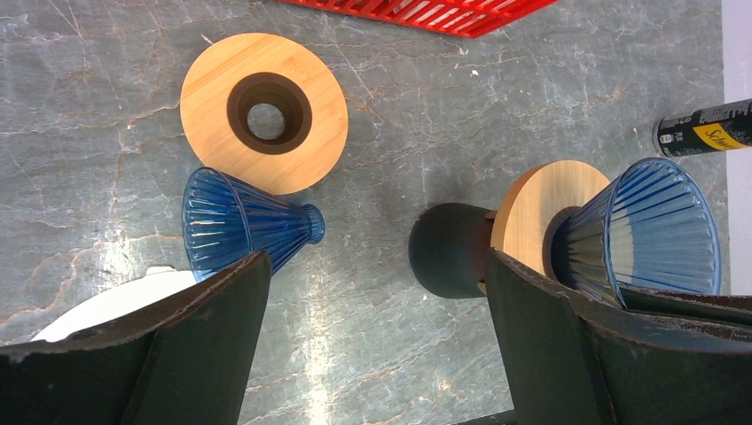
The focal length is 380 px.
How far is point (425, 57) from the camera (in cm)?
37.0
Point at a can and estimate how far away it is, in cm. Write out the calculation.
Pixel: (714, 130)
Opposite edges: (700, 110), (709, 152)
Size in the image = sqrt((709 - 700)^2 + (152 - 110)^2) = 43 px
True size ≈ 5.3 cm
Depth = focal length * true size / size in the image = 380 * 5.3 / 43 = 46.8 cm
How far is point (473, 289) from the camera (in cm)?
29.5
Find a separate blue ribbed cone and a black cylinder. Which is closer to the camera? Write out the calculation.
Separate blue ribbed cone: at (264, 219), depth ≈ 24.0 cm
Black cylinder: at (450, 235), depth ≈ 31.1 cm
Comparison: 24.0 < 31.1
Closer: separate blue ribbed cone
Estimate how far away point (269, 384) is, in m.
0.297
